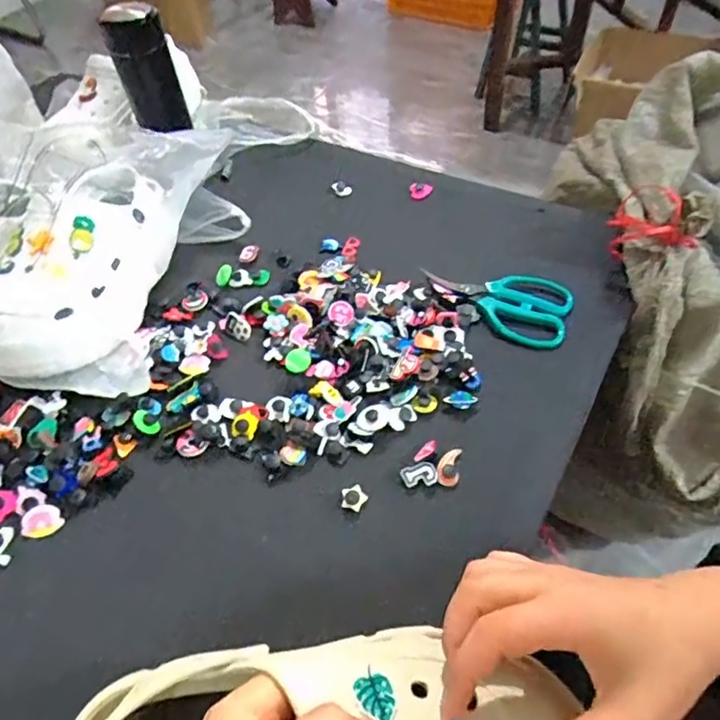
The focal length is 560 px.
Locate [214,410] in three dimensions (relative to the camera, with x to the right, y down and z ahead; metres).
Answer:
(-0.128, 0.044, 0.493)

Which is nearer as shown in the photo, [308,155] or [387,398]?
[387,398]

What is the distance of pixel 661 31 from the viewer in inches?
83.69

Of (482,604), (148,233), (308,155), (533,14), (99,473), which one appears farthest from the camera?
(533,14)

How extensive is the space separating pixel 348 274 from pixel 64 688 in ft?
1.354

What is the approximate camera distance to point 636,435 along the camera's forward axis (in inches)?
23.44

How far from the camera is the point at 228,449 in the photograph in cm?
46.6

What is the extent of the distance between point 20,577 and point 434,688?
1.036 ft

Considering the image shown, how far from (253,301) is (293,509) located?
0.225 metres

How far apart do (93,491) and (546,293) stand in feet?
1.456

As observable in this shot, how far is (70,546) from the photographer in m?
0.433

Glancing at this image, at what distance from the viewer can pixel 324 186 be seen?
2.316 feet

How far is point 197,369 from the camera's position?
1.708ft

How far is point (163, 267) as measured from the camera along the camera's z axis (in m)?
0.588

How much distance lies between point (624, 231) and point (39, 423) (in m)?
0.578

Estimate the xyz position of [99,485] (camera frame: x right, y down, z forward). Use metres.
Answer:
(-0.208, 0.100, 0.453)

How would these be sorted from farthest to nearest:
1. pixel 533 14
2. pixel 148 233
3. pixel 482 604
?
pixel 533 14 > pixel 148 233 > pixel 482 604

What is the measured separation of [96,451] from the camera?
1.554ft

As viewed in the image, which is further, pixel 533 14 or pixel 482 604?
pixel 533 14

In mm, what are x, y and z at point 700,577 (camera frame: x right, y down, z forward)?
(183, 117, 299)

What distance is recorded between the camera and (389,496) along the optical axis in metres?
0.437

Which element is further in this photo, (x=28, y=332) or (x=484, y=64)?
(x=484, y=64)

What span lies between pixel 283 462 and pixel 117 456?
14.1 centimetres
